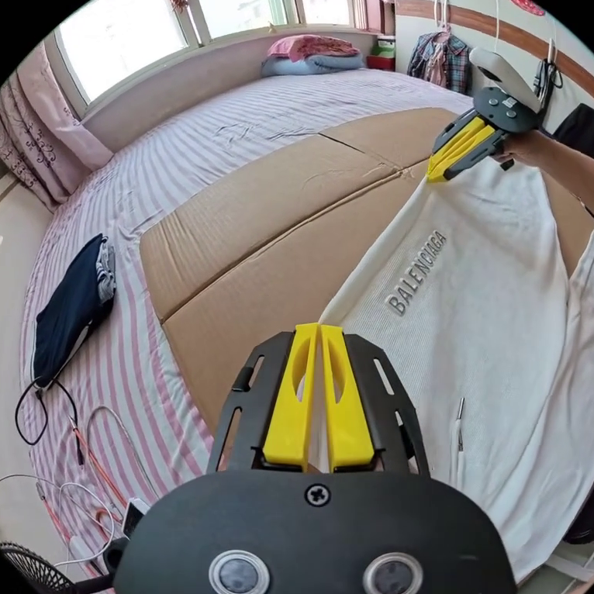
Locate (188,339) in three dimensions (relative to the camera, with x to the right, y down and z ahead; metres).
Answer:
(-0.153, 0.055, 0.283)

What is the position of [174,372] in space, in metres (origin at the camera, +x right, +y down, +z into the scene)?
(-0.178, 0.102, 0.273)

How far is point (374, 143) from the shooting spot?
1.495 ft

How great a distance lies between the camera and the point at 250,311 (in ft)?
0.937

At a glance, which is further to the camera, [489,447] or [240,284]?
[240,284]

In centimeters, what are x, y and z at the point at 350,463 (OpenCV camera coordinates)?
(1.6, 5.1, 5.4)

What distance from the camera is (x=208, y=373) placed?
256 millimetres

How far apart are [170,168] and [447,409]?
0.937m

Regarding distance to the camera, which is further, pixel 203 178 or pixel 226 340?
pixel 203 178

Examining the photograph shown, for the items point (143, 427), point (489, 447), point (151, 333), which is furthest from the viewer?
point (151, 333)

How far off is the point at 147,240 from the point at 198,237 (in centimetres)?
15.6

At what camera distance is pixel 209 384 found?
24.9 cm

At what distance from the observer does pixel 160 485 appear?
19.7cm

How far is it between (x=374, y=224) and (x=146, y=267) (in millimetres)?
416

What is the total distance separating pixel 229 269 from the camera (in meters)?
0.328

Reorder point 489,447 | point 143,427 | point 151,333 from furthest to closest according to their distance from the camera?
point 151,333
point 143,427
point 489,447

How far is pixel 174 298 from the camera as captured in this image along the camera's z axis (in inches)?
12.65

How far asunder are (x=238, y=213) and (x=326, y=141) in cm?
31.4

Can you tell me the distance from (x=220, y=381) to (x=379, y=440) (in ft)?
0.767

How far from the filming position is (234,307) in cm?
29.3

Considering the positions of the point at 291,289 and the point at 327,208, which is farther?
the point at 327,208

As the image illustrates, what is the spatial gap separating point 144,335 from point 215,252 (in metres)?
0.183

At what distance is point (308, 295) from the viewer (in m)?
0.283
